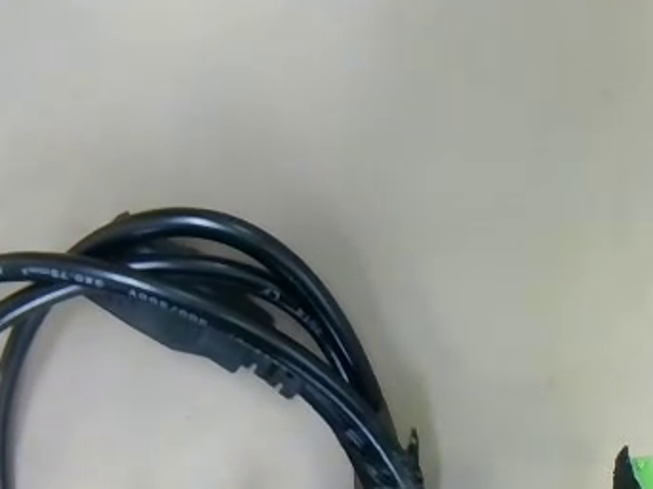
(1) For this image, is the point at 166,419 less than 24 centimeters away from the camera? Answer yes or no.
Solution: Yes
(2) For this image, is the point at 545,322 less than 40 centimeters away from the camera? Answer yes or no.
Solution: Yes
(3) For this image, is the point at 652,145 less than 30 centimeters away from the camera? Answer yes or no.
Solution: Yes
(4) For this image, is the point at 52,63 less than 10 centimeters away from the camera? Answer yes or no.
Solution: No
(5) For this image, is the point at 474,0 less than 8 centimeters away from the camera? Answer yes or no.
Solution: No
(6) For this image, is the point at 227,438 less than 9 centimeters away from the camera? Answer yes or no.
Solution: No
